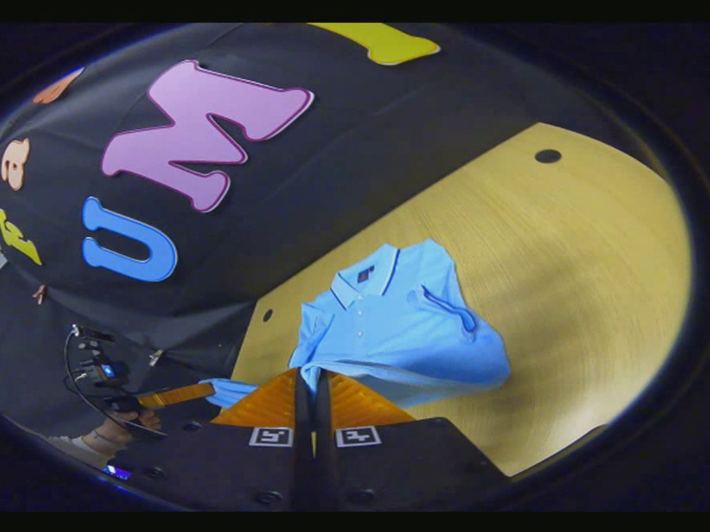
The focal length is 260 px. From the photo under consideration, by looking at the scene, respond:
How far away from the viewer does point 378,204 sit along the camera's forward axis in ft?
1.87

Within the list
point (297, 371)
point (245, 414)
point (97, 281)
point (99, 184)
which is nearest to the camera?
point (245, 414)

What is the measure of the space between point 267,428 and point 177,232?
594 millimetres

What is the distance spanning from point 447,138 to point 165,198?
60.6cm

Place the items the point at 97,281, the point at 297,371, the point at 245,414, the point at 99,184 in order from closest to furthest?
the point at 245,414 → the point at 297,371 → the point at 99,184 → the point at 97,281

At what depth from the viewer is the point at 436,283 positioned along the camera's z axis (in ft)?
1.18

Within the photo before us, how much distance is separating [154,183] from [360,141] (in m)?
0.42

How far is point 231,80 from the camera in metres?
0.28

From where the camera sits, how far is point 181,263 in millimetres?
563

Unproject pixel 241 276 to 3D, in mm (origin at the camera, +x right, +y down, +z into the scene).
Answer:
(-322, 35, 671)

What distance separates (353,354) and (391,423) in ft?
1.10

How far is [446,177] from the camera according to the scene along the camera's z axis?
518 mm

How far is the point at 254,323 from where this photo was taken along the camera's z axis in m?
0.78

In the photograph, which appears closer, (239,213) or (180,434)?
(180,434)

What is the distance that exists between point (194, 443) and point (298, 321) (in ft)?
1.91

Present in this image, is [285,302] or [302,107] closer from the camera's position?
[302,107]

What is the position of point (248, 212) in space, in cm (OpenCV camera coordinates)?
(-23.0, -13.5, 51.2)

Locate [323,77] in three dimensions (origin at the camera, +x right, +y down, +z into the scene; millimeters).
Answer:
(-32, -353, 313)

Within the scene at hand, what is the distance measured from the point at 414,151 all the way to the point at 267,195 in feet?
1.05

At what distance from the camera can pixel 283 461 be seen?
48 mm

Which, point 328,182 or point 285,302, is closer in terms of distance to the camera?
point 328,182

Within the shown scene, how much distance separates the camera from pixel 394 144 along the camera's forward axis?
444 mm

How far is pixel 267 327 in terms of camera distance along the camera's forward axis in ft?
2.32
